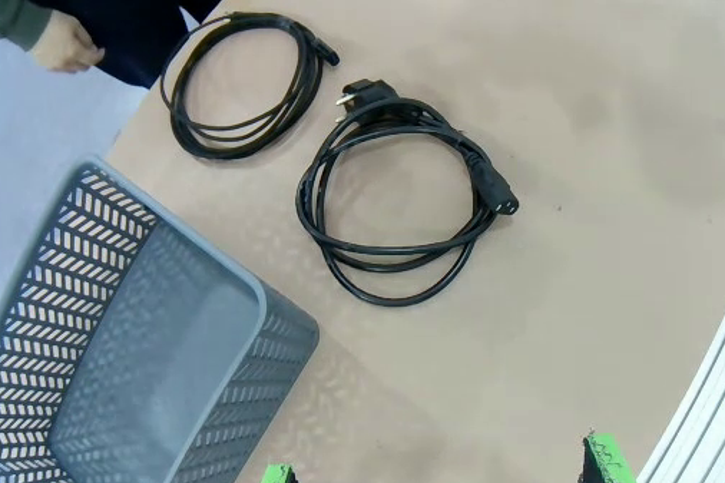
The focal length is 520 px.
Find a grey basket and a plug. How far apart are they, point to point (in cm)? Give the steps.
Grey basket: pixel (142, 363), depth ≈ 42.3 cm
Plug: pixel (492, 187), depth ≈ 37.0 cm
Gap across the image ≈ 33.7 cm
Depth gap = 42.3 − 37.0 = 5.3 cm
Total distance = √(gap across the image² + depth gap²) = √(33.7² + 5.3²) = 34.1 cm
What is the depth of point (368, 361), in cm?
40.2
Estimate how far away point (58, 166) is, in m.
1.41
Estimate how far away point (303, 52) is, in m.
0.43
